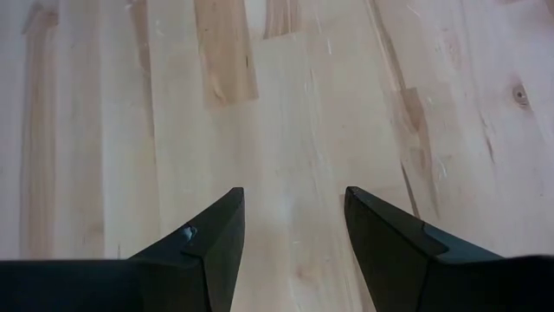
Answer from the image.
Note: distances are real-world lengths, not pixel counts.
Measured point to point, the point at 219,269 and the point at 537,133 are 21.1 centimetres apart.
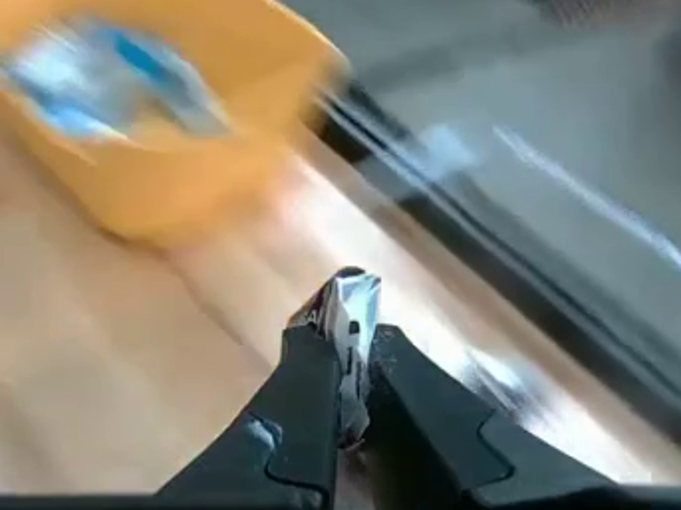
Measured point to point, the point at 396,276 and the point at 624,126 are 215.9 centimetres apart.
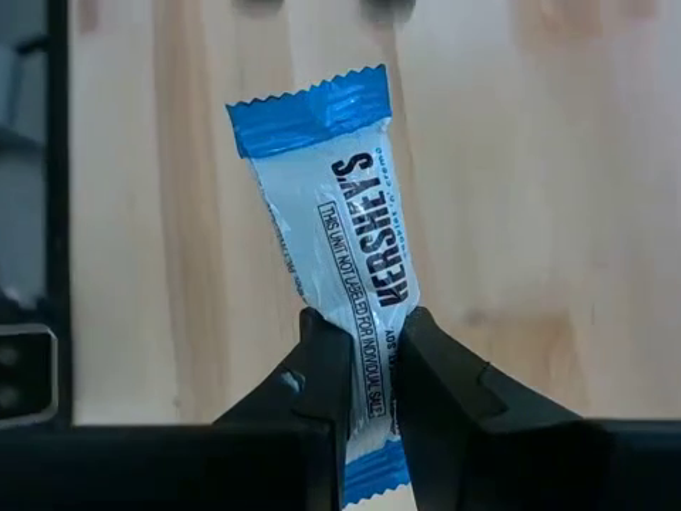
Measured point to point, the point at 244,237 and the point at 366,128 are 12.3 centimetres apart.
